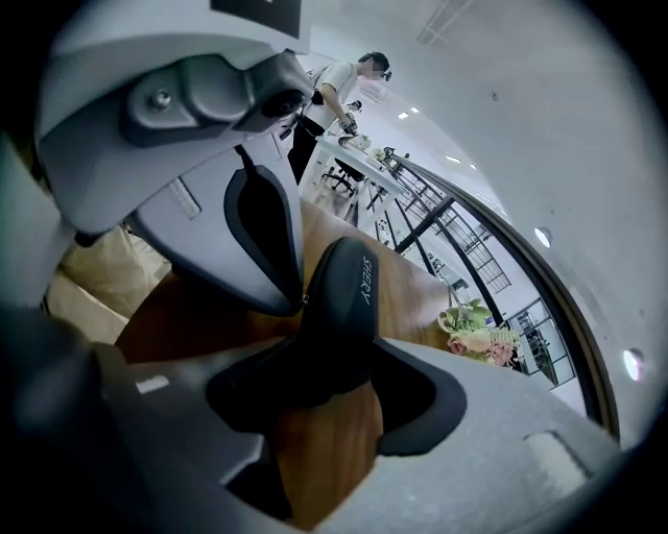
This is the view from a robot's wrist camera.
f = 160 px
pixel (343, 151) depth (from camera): 40.2 inches
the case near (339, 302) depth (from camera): 3.9 inches
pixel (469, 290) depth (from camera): 144.9 inches
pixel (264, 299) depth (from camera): 3.6 inches
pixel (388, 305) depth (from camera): 8.4 inches
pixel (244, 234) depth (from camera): 3.0 inches
